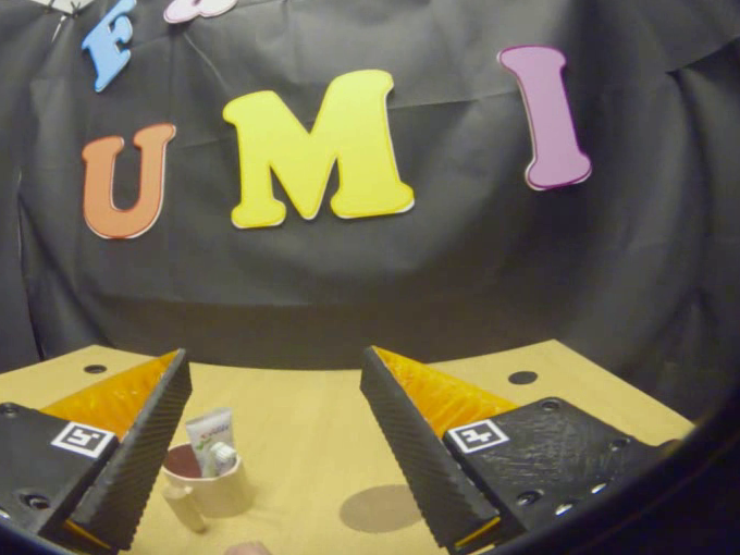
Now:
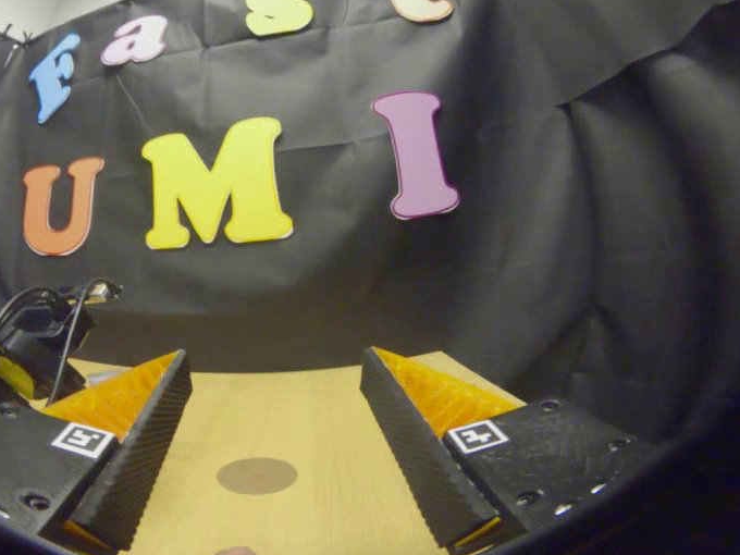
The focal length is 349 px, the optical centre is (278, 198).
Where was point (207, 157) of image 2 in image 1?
[304, 117]
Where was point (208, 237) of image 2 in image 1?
[309, 213]
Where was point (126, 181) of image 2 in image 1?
[205, 149]
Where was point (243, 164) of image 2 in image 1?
[349, 124]
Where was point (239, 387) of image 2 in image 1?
[346, 392]
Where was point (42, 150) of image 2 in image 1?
[103, 121]
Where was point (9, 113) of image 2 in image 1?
[61, 85]
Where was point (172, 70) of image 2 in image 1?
[250, 23]
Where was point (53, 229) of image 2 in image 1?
[119, 208]
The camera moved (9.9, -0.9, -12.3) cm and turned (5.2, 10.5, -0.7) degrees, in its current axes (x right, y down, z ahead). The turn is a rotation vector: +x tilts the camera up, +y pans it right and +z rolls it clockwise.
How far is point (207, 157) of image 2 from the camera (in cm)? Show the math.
In image 1: (304, 117)
Lens distortion: too large to triangulate
Estimated depth ≈ 80.9 cm
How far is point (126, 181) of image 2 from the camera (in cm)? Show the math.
In image 1: (205, 149)
Lens distortion: too large to triangulate
Estimated depth ≈ 82.4 cm
